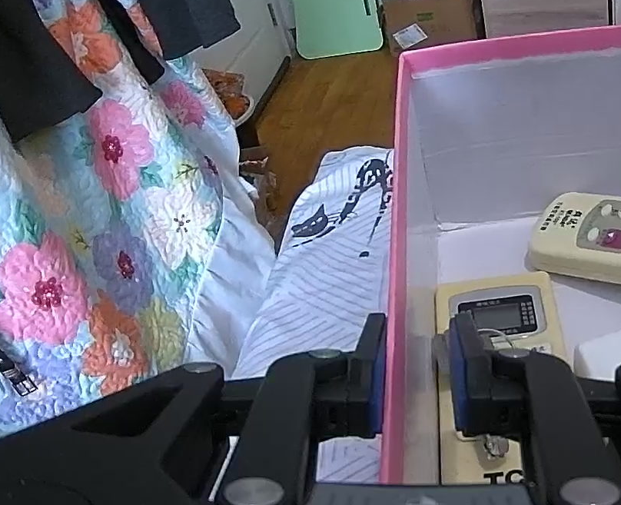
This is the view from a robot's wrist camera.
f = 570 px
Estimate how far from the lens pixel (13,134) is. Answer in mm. About 758 mm
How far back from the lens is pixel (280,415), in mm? About 81 mm
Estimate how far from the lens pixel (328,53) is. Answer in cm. About 241.0 cm
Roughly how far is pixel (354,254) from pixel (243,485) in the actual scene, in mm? About 263 mm
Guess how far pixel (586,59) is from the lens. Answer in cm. About 23.8 cm
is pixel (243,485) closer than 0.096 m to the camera Yes
